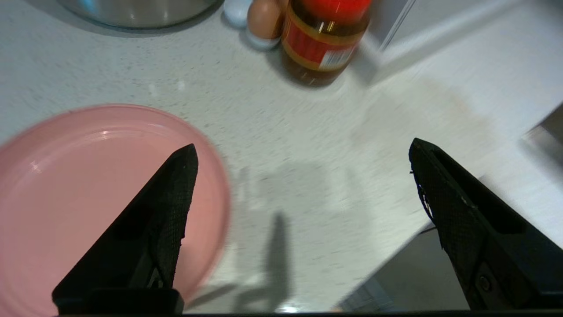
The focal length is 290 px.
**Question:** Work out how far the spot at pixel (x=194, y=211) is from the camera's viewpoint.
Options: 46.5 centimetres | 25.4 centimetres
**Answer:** 25.4 centimetres

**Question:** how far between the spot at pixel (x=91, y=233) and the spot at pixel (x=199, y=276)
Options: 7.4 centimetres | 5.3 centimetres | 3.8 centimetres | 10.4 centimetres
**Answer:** 10.4 centimetres

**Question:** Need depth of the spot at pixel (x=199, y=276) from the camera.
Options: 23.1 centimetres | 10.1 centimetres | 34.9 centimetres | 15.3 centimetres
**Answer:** 23.1 centimetres

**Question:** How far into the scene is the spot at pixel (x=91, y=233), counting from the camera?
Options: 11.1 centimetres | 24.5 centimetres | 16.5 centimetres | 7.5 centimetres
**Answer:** 24.5 centimetres

